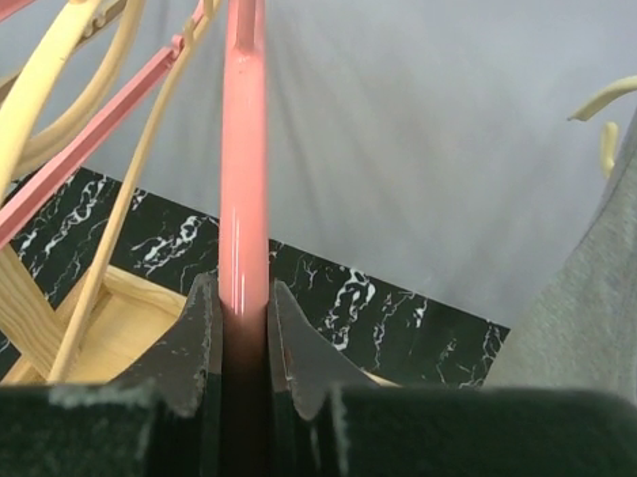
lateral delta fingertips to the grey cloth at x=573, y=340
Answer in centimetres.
right: 18 centimeters
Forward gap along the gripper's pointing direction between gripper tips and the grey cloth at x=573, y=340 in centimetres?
5 centimeters
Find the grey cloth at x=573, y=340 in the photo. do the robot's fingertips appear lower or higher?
higher
